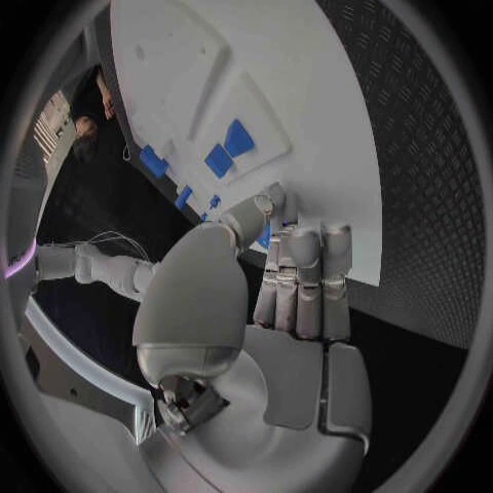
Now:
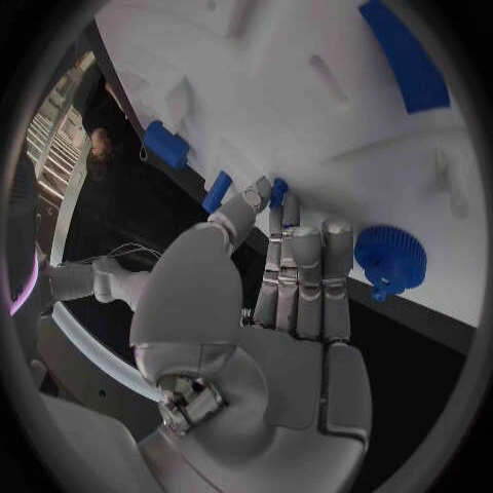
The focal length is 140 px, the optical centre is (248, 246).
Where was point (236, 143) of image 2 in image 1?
[194, 172]
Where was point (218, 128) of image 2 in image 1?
[185, 163]
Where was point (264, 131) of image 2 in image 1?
[204, 171]
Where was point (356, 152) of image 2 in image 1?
[234, 181]
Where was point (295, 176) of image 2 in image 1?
[219, 190]
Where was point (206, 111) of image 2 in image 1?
[180, 155]
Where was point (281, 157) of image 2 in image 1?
[212, 182]
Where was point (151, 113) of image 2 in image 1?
[147, 141]
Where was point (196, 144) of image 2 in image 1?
[173, 165]
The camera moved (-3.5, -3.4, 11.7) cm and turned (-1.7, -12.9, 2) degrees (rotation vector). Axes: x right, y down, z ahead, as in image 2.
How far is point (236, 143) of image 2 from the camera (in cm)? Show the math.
In image 1: (194, 172)
Lens distortion: too large to triangulate
Depth by eye: about 10.3 cm
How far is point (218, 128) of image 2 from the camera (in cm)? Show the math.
In image 1: (185, 163)
Lens distortion: too large to triangulate
Depth by eye: about 9.9 cm
